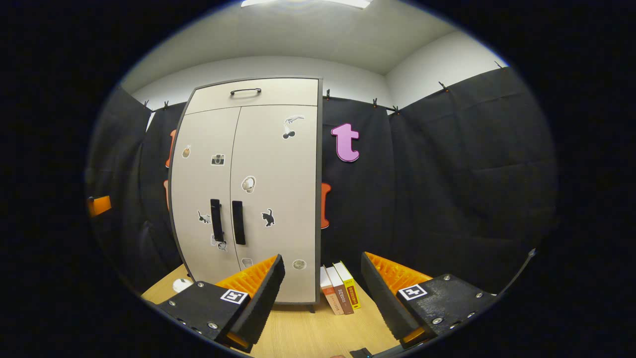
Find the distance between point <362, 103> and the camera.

Maybe 1.102 m.

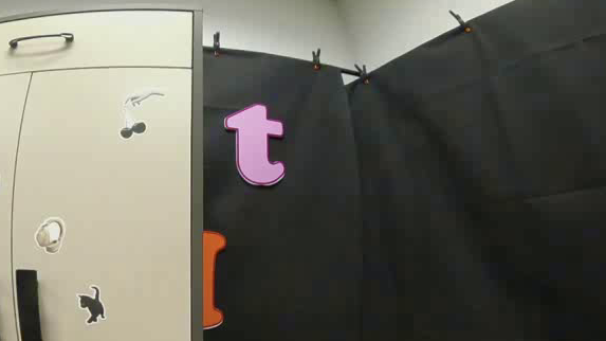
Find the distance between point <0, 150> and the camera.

Maybe 0.360 m.

